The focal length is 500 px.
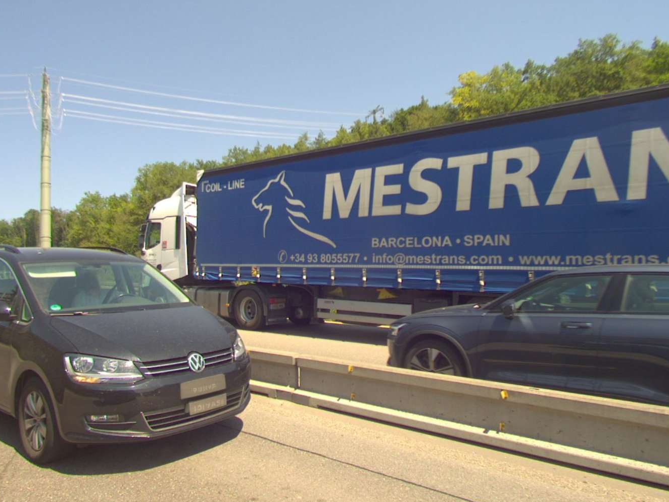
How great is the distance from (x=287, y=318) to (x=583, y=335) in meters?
7.82

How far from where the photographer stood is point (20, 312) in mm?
4396

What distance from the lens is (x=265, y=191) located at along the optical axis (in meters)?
11.8

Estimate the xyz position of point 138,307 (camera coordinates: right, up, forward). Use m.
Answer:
(-1.98, -0.55, 4.96)

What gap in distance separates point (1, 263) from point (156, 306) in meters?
1.61

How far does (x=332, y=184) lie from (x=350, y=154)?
74 centimetres

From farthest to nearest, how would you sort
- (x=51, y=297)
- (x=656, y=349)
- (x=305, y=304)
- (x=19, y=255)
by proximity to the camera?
1. (x=305, y=304)
2. (x=51, y=297)
3. (x=19, y=255)
4. (x=656, y=349)

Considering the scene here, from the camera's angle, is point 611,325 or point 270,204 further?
point 270,204

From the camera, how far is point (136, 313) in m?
4.86

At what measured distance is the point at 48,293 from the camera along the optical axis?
5.80 m

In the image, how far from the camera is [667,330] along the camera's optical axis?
4.26 metres

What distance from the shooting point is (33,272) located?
16.9ft

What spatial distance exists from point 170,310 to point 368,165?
589cm

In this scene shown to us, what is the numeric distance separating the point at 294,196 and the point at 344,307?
8.91ft

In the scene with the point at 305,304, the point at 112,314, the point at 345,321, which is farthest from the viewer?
the point at 345,321

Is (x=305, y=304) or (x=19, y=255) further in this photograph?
(x=305, y=304)

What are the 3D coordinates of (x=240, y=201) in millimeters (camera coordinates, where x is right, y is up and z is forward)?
(-2322, 1169, 12276)

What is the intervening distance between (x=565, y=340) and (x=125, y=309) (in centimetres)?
406

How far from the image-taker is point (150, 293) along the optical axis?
5571 mm

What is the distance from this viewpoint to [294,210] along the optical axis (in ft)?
36.6

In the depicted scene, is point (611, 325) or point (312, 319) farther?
point (312, 319)

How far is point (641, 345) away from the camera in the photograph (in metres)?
4.33

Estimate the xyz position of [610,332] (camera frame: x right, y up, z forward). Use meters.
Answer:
(2.36, -0.68, 4.49)
